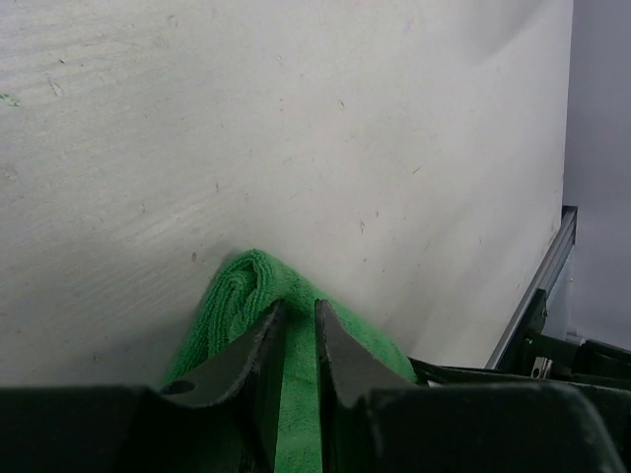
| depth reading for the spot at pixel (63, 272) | 4.3 inches |
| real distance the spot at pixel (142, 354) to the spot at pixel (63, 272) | 1.5 inches |
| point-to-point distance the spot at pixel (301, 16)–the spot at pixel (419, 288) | 7.5 inches |
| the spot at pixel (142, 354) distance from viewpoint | 5.2 inches |
